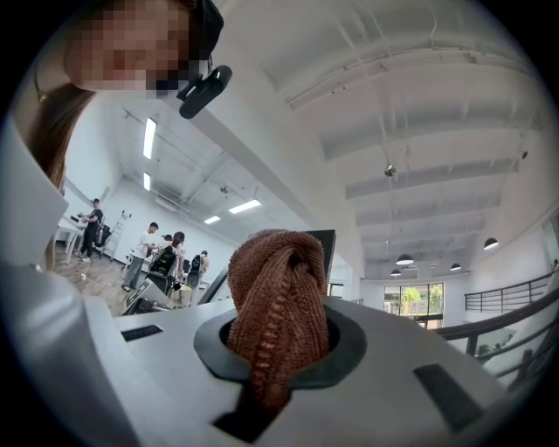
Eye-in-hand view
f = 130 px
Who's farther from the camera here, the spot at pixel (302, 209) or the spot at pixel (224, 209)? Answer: The spot at pixel (224, 209).
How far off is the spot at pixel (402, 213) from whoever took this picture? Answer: 3.35 meters.
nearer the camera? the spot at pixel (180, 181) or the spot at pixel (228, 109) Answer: The spot at pixel (228, 109).
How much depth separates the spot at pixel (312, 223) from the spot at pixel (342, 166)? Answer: 0.66 meters.
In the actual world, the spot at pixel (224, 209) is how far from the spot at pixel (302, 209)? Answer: 4.58 meters.
